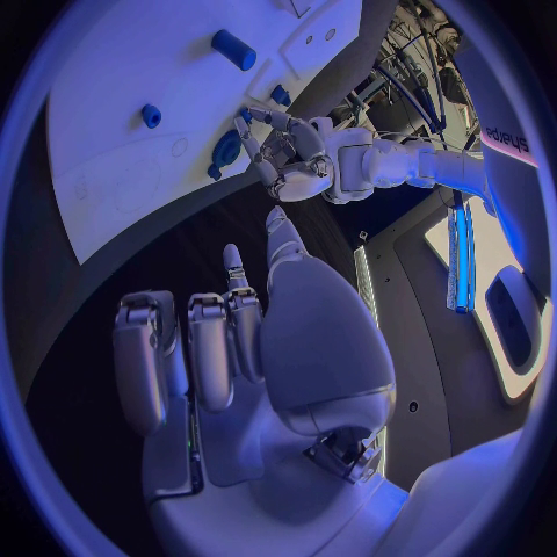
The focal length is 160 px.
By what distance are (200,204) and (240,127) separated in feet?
0.69

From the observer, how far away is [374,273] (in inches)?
91.55

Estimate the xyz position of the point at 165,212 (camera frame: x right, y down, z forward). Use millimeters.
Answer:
(-197, -94, 235)

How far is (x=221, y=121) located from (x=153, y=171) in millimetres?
104

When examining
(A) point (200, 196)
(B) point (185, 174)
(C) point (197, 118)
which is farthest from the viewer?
(A) point (200, 196)

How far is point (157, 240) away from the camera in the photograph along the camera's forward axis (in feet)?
0.83

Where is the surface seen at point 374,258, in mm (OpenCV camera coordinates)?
(1814, -277, 2484)

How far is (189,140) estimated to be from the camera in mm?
151

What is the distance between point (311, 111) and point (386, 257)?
2588mm

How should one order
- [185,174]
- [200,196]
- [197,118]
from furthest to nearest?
[200,196], [185,174], [197,118]

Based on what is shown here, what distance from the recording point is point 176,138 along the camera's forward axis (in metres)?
0.13

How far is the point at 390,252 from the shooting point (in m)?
2.22

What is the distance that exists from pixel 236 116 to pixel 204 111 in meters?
0.07

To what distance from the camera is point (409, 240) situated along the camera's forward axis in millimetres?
1991

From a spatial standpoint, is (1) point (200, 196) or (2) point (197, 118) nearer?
(2) point (197, 118)

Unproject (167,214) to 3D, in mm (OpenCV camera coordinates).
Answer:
(-198, -94, 244)

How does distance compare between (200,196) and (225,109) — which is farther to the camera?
(200,196)

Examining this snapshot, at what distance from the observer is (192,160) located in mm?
184

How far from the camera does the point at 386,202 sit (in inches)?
90.46

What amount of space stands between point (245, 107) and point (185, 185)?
135mm

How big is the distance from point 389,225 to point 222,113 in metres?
3.36

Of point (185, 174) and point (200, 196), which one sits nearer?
point (185, 174)

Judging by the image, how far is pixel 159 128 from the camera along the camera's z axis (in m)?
0.10
